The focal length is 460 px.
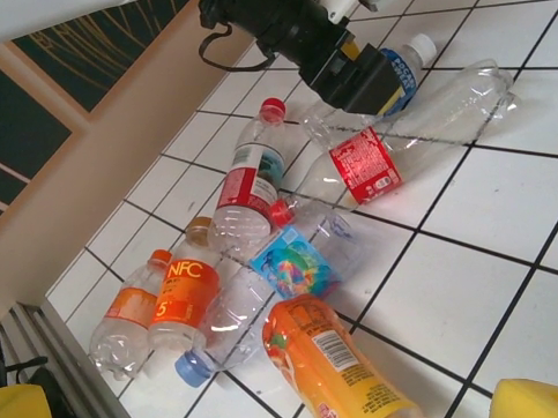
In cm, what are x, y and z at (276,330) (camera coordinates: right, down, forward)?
(-0.2, 9.3, 34.4)

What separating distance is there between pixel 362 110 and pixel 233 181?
151 mm

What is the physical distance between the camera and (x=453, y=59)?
52.4 cm

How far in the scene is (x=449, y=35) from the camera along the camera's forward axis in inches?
21.82

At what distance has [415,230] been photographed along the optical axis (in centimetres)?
41.1

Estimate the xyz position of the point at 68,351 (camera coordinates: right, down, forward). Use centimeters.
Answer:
(-27.8, 18.8, 57.9)

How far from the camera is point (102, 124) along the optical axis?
78.1 cm

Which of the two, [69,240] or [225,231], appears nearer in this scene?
[225,231]

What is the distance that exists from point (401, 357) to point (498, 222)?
0.440ft

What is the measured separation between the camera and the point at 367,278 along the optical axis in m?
0.41

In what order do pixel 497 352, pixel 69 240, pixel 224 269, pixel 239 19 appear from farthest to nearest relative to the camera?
1. pixel 69 240
2. pixel 224 269
3. pixel 239 19
4. pixel 497 352

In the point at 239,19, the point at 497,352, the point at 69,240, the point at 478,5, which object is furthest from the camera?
the point at 69,240

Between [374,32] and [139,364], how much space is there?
52.3cm

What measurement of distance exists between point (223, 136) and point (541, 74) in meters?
0.42

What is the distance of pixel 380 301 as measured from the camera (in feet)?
1.26

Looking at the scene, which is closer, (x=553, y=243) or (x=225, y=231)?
(x=553, y=243)

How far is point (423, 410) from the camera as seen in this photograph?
1.027 ft

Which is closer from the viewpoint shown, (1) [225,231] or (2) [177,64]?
(1) [225,231]

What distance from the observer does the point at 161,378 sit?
463 mm

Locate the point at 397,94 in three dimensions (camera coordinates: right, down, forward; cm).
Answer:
(11.4, -11.0, 45.3)

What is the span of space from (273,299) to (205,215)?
0.20 meters

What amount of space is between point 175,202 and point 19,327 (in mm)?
324

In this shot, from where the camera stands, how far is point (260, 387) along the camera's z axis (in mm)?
393
